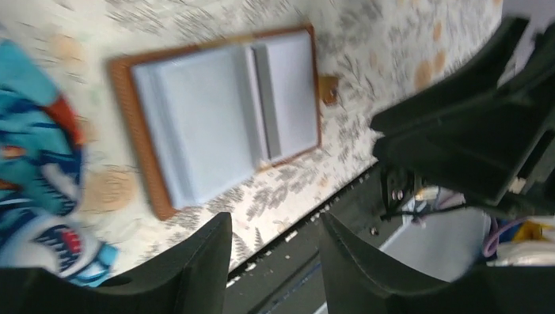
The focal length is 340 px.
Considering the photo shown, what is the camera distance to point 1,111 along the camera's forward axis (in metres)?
0.14

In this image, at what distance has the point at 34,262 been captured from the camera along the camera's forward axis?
150mm

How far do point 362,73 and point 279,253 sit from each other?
19.2 centimetres

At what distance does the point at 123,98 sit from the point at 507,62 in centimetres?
25.0

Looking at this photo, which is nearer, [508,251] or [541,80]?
[541,80]

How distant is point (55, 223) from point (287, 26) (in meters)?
0.20

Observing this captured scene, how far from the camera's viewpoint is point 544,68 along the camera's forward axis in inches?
6.91

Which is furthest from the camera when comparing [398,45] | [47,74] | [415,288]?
[398,45]

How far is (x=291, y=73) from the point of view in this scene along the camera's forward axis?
0.26 m

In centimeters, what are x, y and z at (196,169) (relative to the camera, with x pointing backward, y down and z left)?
(-22.3, 0.8, 5.3)

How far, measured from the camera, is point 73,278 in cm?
16.5

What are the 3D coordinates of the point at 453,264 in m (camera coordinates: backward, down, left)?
(-0.666, 0.216, -0.353)

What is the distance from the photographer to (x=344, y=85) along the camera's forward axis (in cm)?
32.3

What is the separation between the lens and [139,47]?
0.651ft

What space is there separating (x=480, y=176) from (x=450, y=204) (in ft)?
1.24

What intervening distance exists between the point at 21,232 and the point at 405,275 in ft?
0.52

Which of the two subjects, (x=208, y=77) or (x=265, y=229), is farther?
(x=265, y=229)

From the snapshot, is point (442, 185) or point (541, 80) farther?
point (442, 185)

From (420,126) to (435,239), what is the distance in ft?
1.42

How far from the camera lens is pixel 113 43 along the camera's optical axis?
189mm

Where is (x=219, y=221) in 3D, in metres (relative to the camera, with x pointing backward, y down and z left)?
(-0.127, 0.024, 0.022)

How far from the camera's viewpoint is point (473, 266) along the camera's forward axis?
0.77m

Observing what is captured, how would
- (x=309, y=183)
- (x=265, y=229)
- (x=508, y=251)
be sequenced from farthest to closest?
(x=508, y=251) → (x=309, y=183) → (x=265, y=229)
